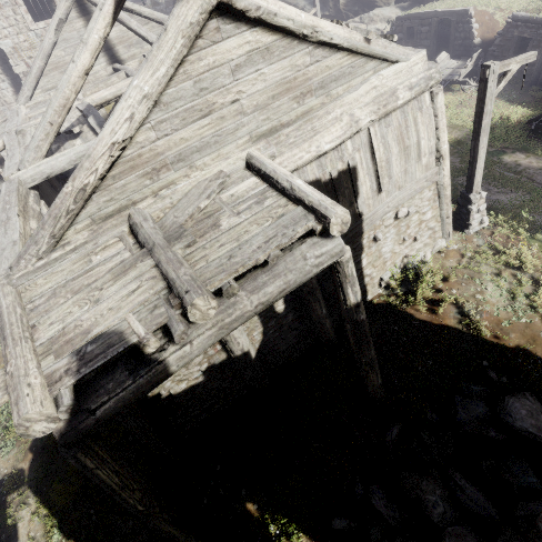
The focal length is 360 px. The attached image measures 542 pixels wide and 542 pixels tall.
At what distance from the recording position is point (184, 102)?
5304 millimetres

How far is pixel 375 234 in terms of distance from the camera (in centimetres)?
906

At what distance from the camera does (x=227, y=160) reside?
619cm

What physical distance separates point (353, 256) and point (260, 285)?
4.69m

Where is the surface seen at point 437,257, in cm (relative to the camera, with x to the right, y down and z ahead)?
(502, -45, 1068)

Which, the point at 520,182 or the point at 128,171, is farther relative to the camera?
the point at 520,182

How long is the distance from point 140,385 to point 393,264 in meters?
7.77

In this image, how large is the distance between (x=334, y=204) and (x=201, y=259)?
2084 millimetres

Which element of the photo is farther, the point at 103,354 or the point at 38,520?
the point at 38,520

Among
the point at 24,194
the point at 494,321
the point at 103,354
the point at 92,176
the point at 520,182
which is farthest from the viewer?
the point at 520,182

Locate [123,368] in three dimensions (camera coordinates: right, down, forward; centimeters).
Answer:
(-185, 121, 458)

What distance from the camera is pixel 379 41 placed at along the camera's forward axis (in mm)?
6559

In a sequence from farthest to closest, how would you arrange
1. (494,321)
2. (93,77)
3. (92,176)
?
(93,77) > (494,321) > (92,176)

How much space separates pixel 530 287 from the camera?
9.44m

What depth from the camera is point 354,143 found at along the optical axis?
291 inches

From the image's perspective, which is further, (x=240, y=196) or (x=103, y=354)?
(x=240, y=196)

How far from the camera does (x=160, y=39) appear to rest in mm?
4598

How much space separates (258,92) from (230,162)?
4.11ft

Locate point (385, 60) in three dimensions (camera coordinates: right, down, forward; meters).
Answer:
(2.31, -4.24, 6.88)

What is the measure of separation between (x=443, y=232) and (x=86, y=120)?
1146cm

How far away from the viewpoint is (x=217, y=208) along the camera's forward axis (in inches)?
228

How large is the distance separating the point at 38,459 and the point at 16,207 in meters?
7.65

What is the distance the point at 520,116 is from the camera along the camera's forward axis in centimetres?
1487
